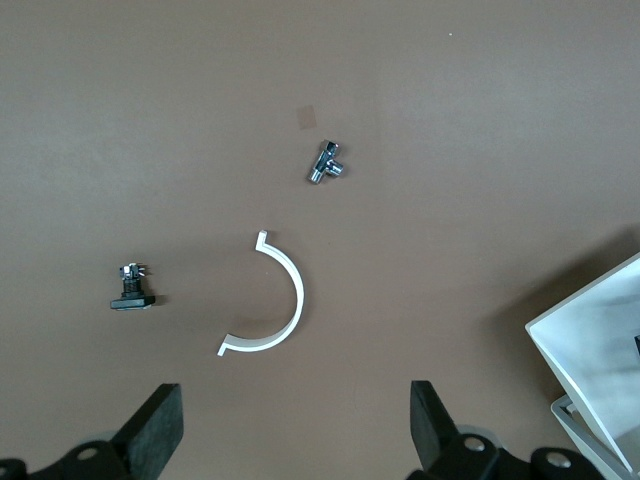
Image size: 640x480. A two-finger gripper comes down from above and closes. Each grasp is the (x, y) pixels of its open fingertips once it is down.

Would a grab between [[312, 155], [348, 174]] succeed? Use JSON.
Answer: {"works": true}

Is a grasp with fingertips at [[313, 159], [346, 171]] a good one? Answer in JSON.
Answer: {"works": true}

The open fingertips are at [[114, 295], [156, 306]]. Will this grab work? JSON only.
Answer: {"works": true}

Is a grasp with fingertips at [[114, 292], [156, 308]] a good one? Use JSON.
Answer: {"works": true}

